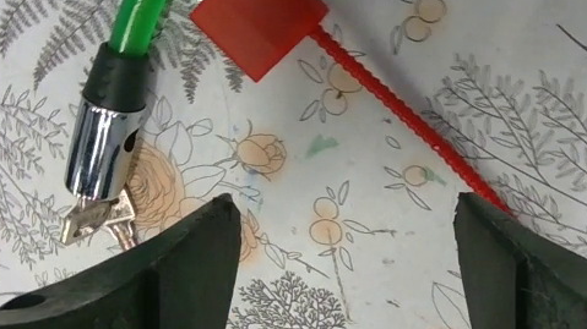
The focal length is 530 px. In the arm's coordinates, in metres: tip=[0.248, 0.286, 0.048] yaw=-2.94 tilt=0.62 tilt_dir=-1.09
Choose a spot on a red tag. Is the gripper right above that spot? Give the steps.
Red tag: pixel (259, 11)
Where the gripper would land: (372, 156)
Gap right in the image ≈ -0.031 m
Gap up in the image ≈ 0.052 m
Image right, in the arm's axes = (cos(yaw), sin(yaw)) = (cos(-2.94), sin(-2.94)) = (-0.980, -0.200)
Image up, in the arm's axes = (-sin(yaw), cos(yaw)) = (0.200, -0.980)
Move = gap right · image right + gap up · image up = -0.031 · (-0.980, -0.200) + 0.052 · (0.200, -0.980) = (0.041, -0.045) m
Goal = tip + move = (0.248, 0.286) + (0.041, -0.045) = (0.289, 0.241) m
Distance to move = √(0.041² + (-0.045)²) = 0.061 m
Lined up (within 0.02 m)? 0.061 ≥ 0.02, so no
